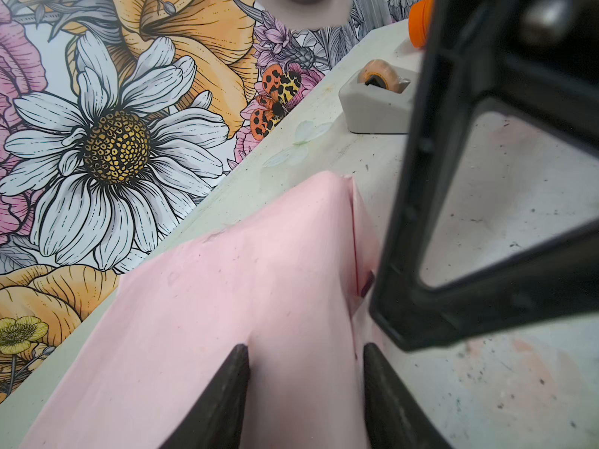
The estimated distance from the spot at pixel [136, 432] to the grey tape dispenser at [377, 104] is 29.1 centimetres.
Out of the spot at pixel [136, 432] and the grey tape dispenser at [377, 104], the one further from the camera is the grey tape dispenser at [377, 104].
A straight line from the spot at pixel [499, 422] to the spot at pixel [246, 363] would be 11.3 centimetres long.
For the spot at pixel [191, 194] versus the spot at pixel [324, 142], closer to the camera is the spot at pixel [324, 142].
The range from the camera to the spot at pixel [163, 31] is 37.1 centimetres.
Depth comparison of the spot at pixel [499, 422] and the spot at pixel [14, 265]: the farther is the spot at pixel [14, 265].
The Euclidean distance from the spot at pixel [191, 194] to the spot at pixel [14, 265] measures 24.2 centimetres.
